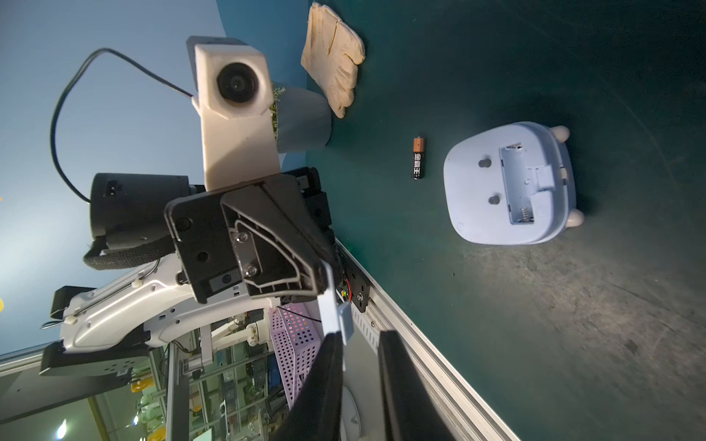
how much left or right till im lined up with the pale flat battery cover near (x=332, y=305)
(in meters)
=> 0.015 left
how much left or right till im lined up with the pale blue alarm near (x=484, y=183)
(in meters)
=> 0.103 right
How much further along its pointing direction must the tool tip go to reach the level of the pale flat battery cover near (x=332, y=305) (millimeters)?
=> 21
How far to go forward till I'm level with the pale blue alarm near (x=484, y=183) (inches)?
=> 5.2
